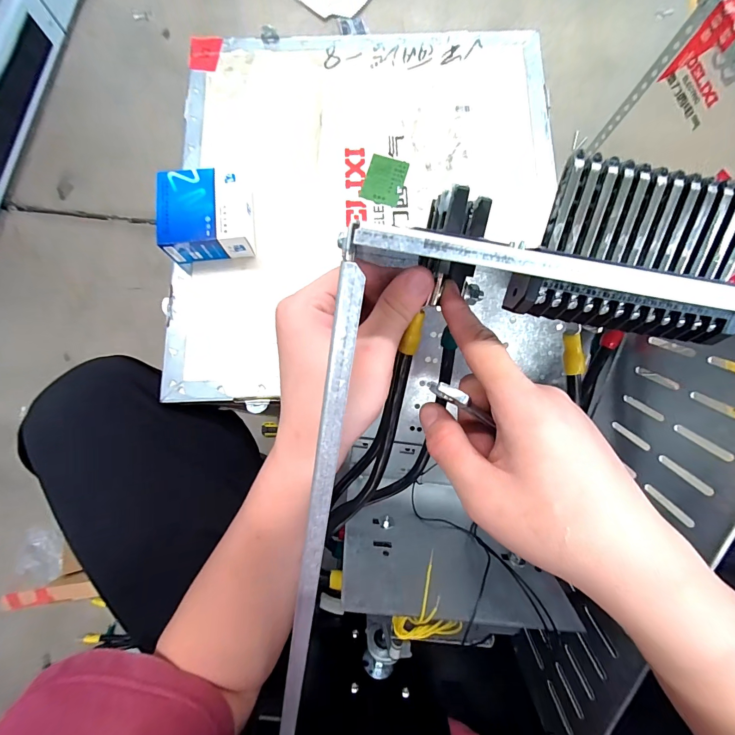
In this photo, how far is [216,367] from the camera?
0.367 meters

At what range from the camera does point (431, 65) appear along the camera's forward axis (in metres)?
0.428

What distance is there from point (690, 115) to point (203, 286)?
0.728 m

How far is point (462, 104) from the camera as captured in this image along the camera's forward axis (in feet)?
1.370

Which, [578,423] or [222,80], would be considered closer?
[578,423]

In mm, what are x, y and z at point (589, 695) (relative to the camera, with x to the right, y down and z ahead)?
(180, 266, 284)

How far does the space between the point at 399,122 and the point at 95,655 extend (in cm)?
58.0

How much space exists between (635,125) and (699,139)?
12.0 cm

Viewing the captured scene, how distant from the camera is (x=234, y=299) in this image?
37.6cm

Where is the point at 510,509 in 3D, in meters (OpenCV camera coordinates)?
(0.072, 0.072, 0.176)

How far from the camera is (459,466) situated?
19.2cm

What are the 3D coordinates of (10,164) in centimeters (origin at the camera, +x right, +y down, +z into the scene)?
(-91.5, -52.1, 89.8)

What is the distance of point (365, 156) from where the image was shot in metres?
0.406

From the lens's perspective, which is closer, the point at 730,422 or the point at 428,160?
the point at 730,422

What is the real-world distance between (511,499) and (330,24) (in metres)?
1.371

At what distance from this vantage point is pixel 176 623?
0.292m

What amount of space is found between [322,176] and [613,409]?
381 mm

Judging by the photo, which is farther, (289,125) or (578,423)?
(289,125)

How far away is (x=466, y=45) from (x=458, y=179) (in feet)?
0.599

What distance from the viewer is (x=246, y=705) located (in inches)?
11.56

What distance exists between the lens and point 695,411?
233 millimetres

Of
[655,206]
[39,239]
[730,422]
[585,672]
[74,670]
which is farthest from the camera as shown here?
[39,239]

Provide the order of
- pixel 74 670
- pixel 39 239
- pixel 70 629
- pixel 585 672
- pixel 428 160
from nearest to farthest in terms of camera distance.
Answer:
pixel 74 670 → pixel 585 672 → pixel 428 160 → pixel 70 629 → pixel 39 239
